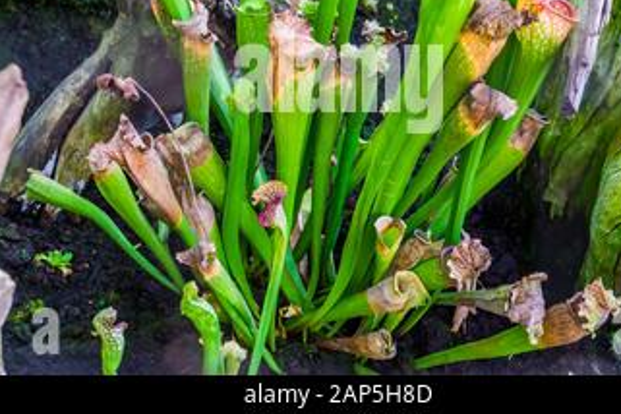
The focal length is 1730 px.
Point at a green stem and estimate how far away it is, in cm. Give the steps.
Pixel: (238, 186)
Edges: (240, 80), (250, 306)
Apparent span = √((250 - 240)² + (306 - 80)²) = 226 px
Real span ≈ 20.0 cm
Depth = focal length × real span / apparent span = 1730 × 20.0 / 226 = 153.1 cm
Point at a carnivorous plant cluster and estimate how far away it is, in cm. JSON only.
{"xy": [312, 151], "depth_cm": 159.8}
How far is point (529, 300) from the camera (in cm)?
144.5
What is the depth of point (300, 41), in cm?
141.4
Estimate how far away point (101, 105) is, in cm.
170.4
